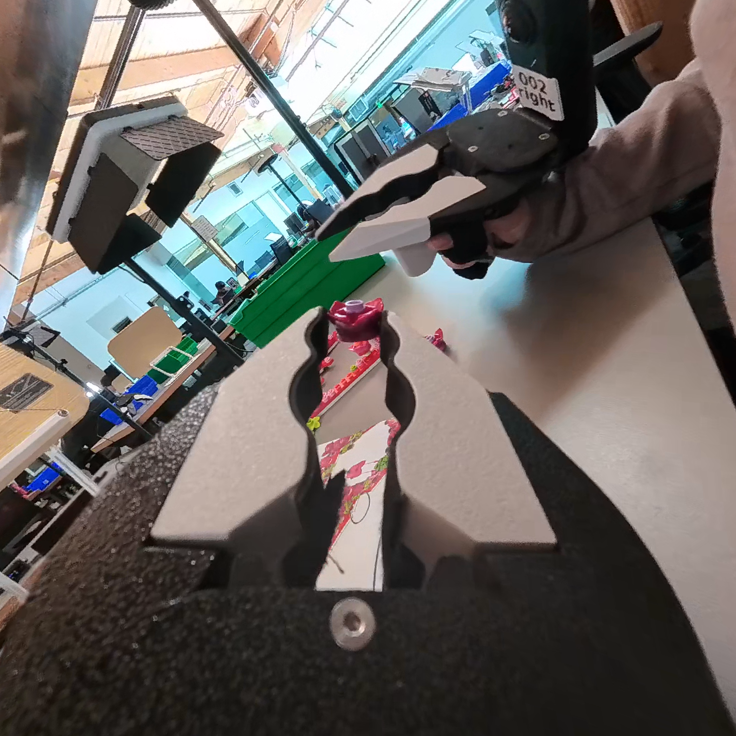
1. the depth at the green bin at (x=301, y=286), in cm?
64.9 cm
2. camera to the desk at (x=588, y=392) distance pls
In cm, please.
19.1 cm
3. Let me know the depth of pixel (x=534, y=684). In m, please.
0.047 m
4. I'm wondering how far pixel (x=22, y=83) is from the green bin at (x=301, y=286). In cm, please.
302.8 cm
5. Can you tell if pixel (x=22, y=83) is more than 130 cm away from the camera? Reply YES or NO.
YES
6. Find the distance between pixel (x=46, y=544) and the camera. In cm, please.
137.1 cm
